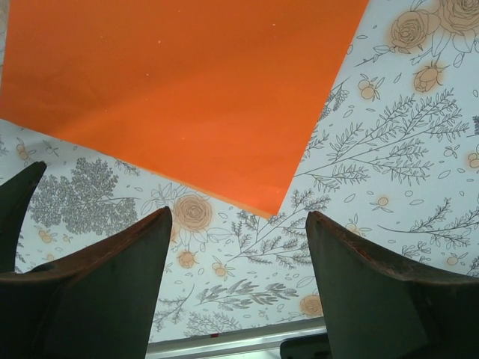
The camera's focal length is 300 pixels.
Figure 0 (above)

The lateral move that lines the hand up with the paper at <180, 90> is five centimetres to the left.
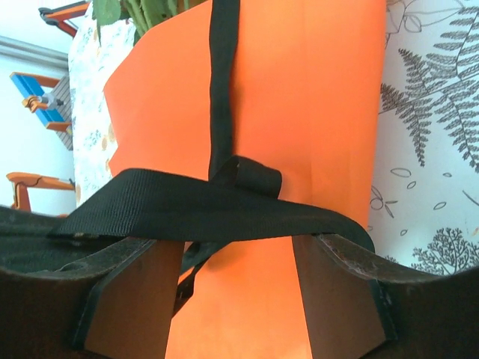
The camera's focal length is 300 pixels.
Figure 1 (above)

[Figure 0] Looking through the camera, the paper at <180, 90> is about twenty-six centimetres away.
